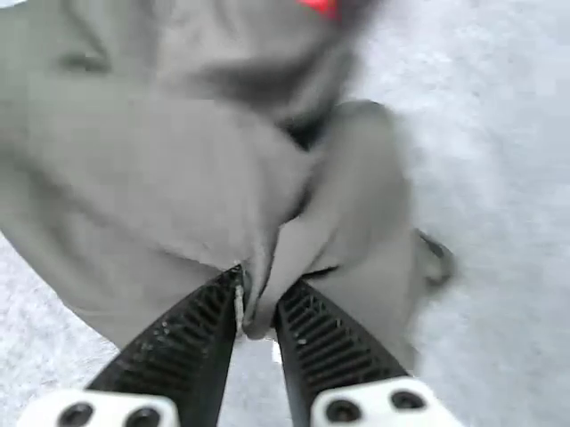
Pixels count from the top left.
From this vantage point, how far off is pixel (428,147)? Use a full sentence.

Pixel (428,147) has a depth from the camera of 8.4 in.

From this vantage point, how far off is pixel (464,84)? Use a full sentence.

Pixel (464,84) has a depth from the camera of 8.2 in.

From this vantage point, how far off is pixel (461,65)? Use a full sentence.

Pixel (461,65) has a depth from the camera of 8.1 in.

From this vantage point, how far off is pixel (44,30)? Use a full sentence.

Pixel (44,30) has a depth from the camera of 7.0 in.

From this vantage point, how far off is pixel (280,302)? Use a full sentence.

Pixel (280,302) has a depth from the camera of 4.2 in.

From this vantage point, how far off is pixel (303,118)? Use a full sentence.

Pixel (303,118) has a depth from the camera of 7.2 in.

